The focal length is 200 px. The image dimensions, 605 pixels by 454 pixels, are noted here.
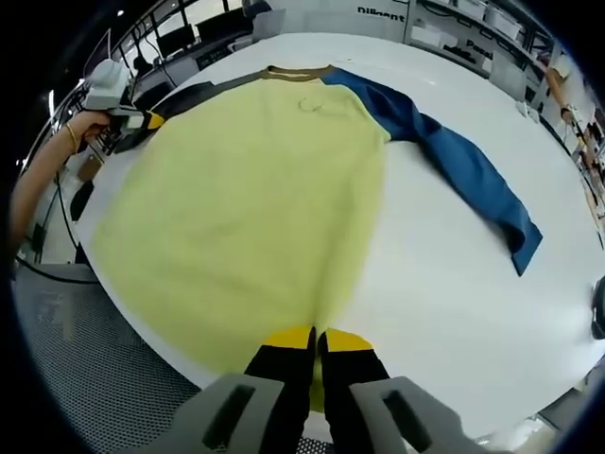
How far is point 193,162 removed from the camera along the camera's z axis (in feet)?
0.605

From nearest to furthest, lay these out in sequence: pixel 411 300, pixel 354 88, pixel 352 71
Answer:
pixel 411 300 < pixel 354 88 < pixel 352 71

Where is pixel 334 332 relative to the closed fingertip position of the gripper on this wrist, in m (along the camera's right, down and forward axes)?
(0.000, -0.002, -0.026)

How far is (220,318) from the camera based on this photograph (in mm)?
124

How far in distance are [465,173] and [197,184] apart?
0.278m

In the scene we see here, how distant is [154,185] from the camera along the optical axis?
0.177 meters

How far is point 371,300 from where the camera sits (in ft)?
0.420

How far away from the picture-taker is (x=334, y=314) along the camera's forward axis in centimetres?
12.4

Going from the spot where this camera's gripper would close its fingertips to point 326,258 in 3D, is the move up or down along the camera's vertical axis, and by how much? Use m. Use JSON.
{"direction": "up", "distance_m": 0.040}

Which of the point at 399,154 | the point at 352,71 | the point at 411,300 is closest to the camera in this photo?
the point at 411,300

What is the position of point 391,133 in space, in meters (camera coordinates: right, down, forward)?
(0.086, -0.113, 0.186)

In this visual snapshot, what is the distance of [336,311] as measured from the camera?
125 millimetres

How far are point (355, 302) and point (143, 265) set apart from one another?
0.643ft

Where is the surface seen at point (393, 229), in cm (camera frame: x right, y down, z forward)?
(6.3, -0.6, 14.8)

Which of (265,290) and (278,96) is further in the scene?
(278,96)

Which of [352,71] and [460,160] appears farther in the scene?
[352,71]

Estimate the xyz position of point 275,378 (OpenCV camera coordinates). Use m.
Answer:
(-0.015, 0.054, 0.061)

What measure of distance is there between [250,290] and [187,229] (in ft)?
0.275

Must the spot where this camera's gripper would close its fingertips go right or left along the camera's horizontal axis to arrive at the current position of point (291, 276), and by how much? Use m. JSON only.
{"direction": "left", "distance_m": 0.026}

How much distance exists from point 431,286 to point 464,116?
12.72 inches

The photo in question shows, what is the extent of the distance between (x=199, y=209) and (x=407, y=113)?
25.3cm

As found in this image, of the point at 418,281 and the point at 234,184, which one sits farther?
the point at 234,184

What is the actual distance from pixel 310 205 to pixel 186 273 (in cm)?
11.5

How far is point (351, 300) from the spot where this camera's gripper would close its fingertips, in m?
0.019

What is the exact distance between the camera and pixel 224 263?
138mm

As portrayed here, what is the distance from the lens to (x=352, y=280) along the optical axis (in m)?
0.133

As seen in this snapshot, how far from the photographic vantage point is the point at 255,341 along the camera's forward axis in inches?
4.62
